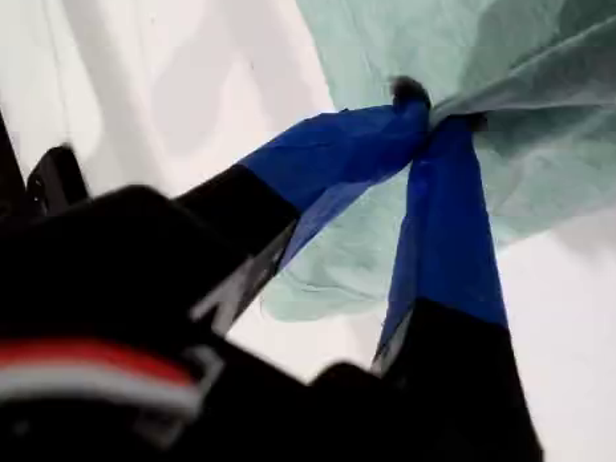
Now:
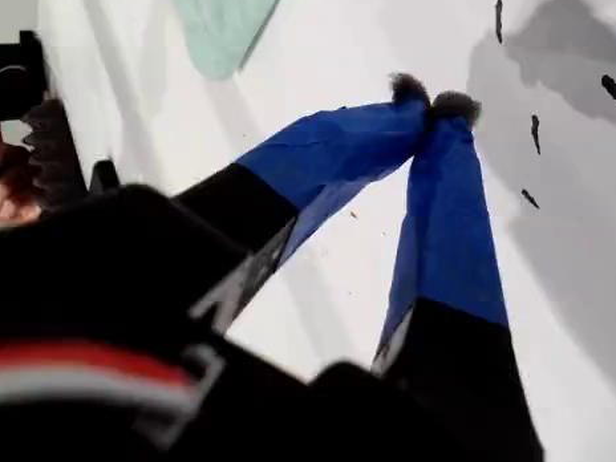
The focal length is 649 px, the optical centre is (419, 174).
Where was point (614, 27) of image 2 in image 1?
out of view
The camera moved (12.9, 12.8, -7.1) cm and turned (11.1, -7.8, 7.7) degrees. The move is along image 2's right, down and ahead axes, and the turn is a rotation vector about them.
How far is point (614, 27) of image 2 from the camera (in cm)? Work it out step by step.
Match in image 1: out of view, so can't triangulate
Depth by eye ≈ 13.5 cm
